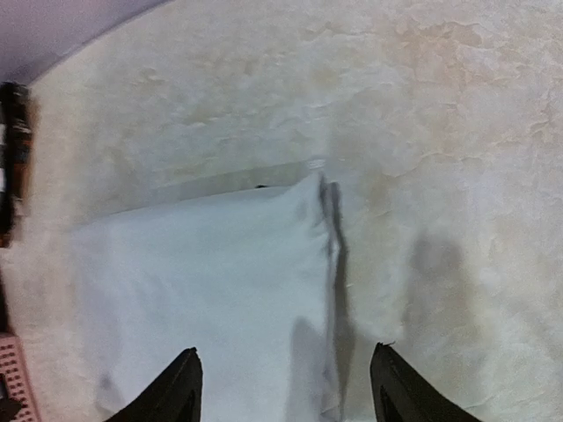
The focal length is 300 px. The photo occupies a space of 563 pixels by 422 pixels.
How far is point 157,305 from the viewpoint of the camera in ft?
0.799

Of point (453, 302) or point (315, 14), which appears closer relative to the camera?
point (453, 302)

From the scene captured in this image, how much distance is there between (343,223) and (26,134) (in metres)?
0.511

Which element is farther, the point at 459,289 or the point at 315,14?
the point at 315,14

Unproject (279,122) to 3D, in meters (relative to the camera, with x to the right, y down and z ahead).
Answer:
(-0.003, -0.072, 0.242)

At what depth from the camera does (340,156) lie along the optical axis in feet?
0.737

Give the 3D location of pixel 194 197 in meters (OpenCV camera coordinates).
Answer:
(-0.078, -0.011, 0.260)

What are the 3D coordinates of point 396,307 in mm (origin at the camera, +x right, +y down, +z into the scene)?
(83, 72, 203)

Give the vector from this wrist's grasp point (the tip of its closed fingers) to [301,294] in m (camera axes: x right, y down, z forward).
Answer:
(0.012, 0.008, 0.115)

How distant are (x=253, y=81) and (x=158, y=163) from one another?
121 mm

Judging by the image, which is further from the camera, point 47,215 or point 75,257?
point 47,215

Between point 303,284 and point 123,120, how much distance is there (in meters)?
0.267

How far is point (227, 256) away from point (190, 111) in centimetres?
14.6

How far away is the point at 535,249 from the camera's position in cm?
17.2

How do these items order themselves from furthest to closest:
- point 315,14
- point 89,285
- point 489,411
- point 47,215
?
point 47,215
point 89,285
point 315,14
point 489,411

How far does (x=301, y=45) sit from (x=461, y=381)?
0.315 m

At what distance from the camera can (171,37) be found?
29.3 centimetres

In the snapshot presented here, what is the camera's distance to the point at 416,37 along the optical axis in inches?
8.36

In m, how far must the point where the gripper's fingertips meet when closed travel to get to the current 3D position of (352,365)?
0.143

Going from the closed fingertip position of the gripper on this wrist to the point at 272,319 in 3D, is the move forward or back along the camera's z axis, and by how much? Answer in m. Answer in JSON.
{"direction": "forward", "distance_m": 0.119}

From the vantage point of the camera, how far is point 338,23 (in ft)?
0.769

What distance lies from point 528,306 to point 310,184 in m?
0.199

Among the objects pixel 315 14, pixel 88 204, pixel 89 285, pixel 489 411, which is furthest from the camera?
pixel 88 204

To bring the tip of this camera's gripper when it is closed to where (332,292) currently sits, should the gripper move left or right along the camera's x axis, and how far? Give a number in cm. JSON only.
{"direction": "right", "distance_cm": 3.3}

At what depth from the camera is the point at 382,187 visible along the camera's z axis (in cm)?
21.4

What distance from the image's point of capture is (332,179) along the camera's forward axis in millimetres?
225

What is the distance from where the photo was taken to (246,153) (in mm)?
248
